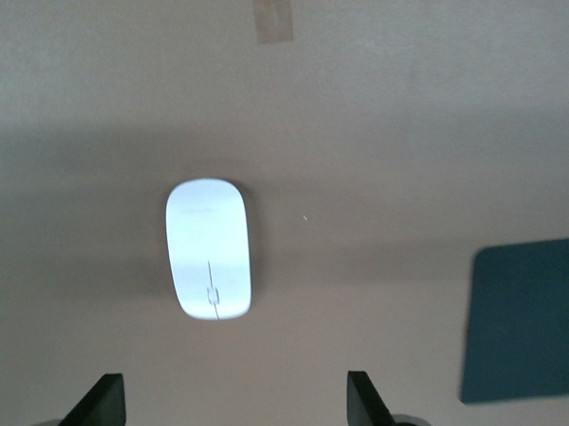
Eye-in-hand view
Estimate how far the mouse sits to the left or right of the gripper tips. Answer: Left by 2.6 centimetres.
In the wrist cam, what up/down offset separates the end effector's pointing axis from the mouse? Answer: Up by 4.4 centimetres.
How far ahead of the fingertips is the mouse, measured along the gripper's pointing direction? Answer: 11.4 centimetres.
